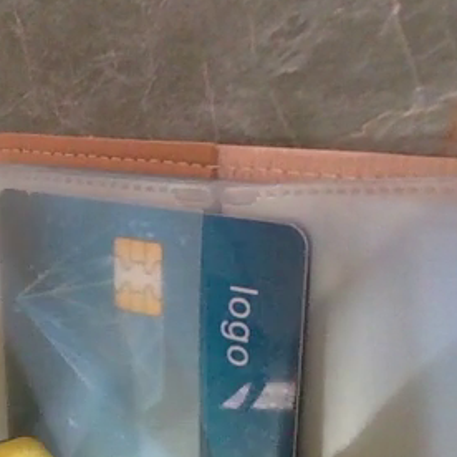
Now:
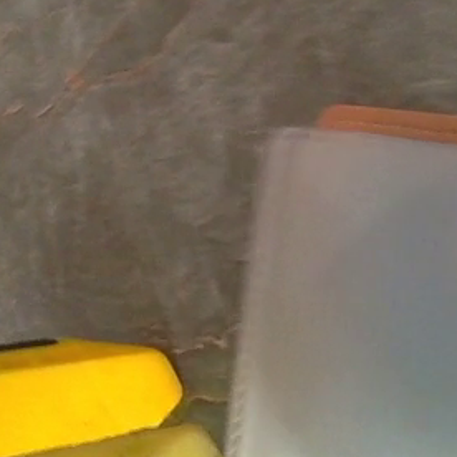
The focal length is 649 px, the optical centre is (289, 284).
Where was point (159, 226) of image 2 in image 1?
out of view
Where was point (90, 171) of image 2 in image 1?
out of view
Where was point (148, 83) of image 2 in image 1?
out of view
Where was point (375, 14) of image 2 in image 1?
out of view
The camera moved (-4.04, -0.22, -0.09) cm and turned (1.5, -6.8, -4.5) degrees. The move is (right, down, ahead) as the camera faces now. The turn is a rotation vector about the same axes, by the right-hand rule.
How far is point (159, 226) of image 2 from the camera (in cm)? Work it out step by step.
In image 1: out of view, so can't triangulate
Estimated depth ~ 17.4 cm
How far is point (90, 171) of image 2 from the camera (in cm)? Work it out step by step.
In image 1: out of view, so can't triangulate
Estimated depth ~ 19.6 cm
